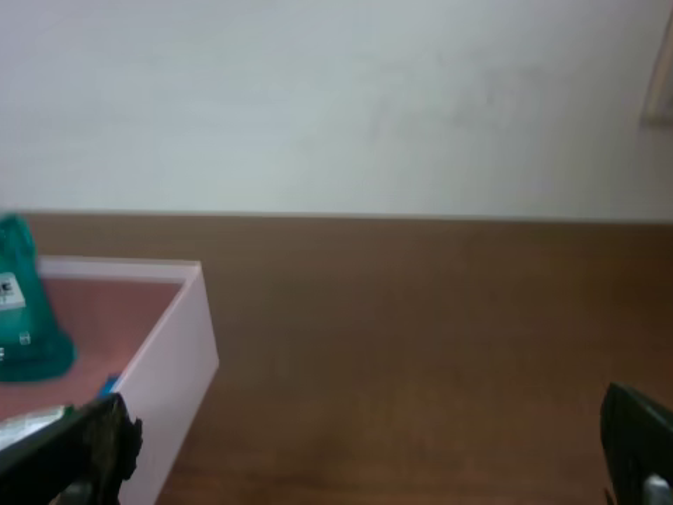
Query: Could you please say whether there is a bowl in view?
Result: No, there isn't.
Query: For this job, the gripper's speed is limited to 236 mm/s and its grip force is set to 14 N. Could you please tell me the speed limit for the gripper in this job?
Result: The gripper's speed limit is 236 mm/s.
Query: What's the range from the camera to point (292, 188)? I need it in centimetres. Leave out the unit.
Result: 62
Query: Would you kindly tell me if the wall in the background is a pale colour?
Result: Yes, the wall in the background is pale.
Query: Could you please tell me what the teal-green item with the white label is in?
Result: It is in the open box with white sides and a pink inside.
